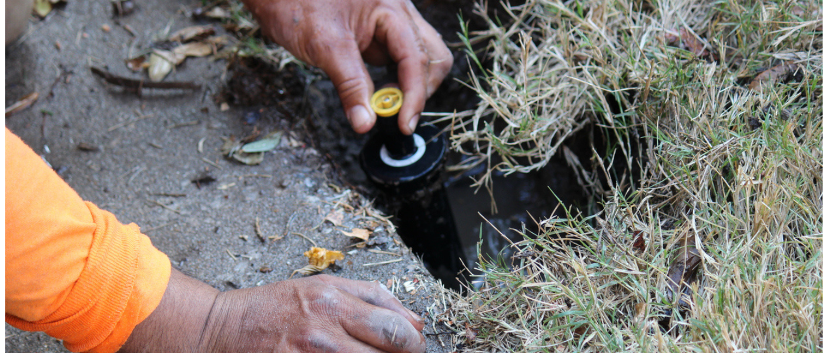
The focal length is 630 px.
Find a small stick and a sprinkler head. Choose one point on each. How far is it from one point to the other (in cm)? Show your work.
Small stick: pixel (141, 82), depth ~ 44.4 cm
Sprinkler head: pixel (401, 150), depth ~ 41.2 cm
Offset across the image ~ 19.0 cm
Depth offset = 44.4 - 41.2 = 3.2 cm
Total distance = sqrt(offset across the image**2 + depth offset**2) = sqrt(19.0**2 + 3.2**2) = 19.3 cm
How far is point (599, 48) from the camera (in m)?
0.374
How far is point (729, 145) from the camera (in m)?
0.316
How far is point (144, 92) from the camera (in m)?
0.448
